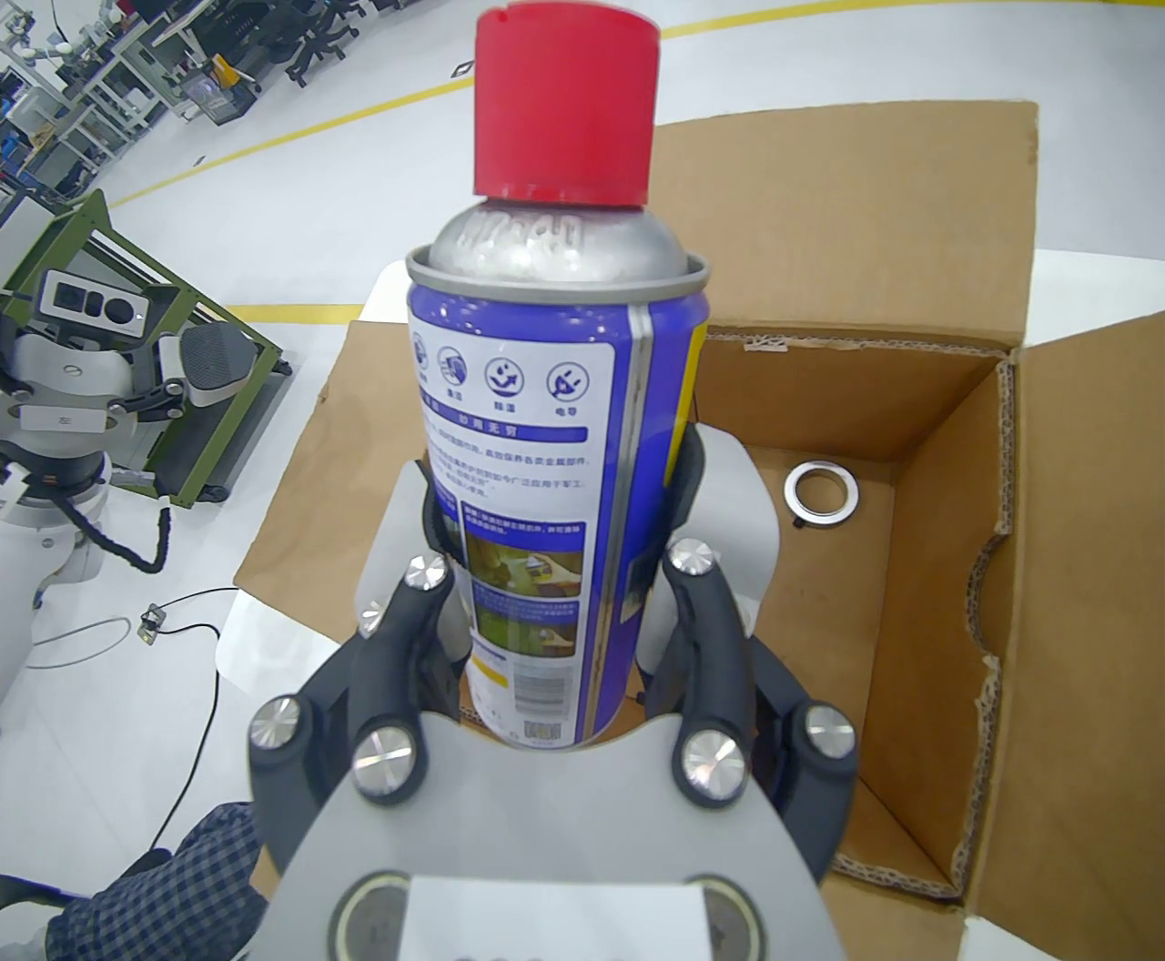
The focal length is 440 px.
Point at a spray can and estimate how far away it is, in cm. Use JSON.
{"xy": [560, 311], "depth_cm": 6.8}
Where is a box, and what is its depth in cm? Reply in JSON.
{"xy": [980, 619], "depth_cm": 17.4}
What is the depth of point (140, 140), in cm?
415.3
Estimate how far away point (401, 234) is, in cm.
183.3
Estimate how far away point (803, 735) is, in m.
0.062
